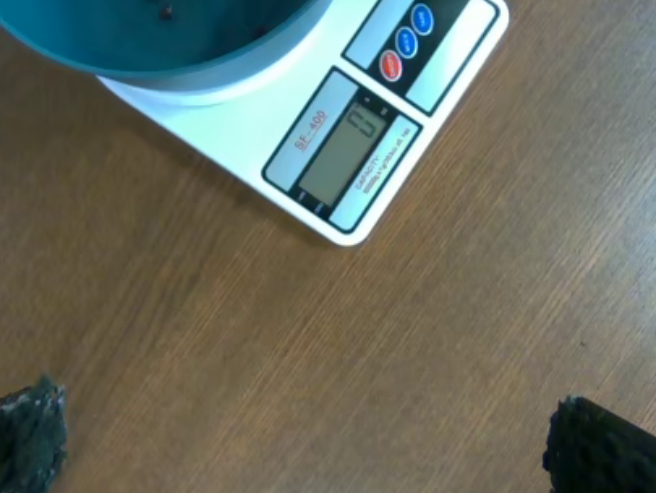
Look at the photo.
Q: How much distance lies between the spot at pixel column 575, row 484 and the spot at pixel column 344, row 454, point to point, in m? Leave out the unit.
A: 0.200
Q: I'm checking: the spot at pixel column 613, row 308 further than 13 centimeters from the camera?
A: Yes.
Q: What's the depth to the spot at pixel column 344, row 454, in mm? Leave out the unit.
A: 277
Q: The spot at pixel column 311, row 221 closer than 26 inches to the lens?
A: Yes.
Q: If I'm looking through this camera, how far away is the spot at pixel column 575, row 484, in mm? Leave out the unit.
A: 93
